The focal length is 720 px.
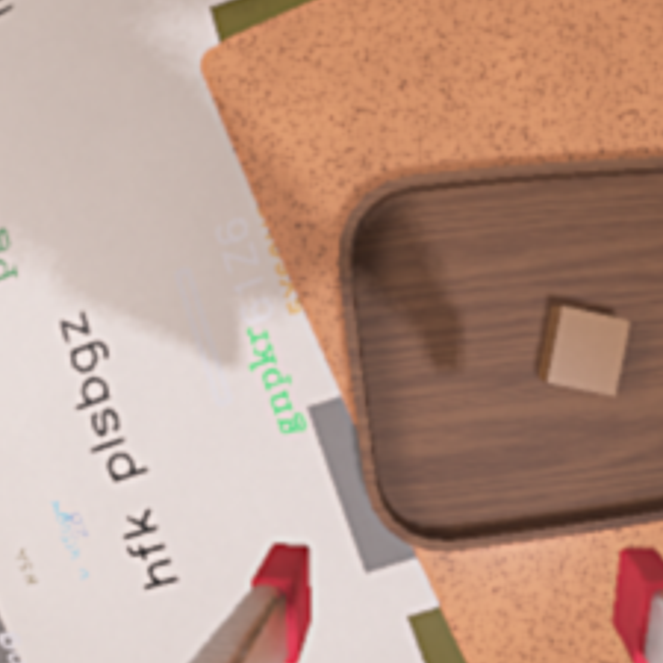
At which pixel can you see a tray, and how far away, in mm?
(484, 334), 336 mm

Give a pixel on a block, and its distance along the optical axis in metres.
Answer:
(584, 349), 0.309 metres

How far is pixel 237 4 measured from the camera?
1.141 feet

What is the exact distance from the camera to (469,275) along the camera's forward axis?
33.6 centimetres

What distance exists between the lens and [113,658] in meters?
0.362

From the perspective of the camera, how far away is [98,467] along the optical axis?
36.0 centimetres

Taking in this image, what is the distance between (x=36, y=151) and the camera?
0.360 m

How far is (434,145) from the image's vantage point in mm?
339

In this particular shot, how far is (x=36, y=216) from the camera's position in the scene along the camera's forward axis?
360mm

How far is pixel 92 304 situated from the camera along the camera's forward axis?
35.8cm

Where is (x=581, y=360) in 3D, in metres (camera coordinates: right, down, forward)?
(0.111, 0.012, 0.309)
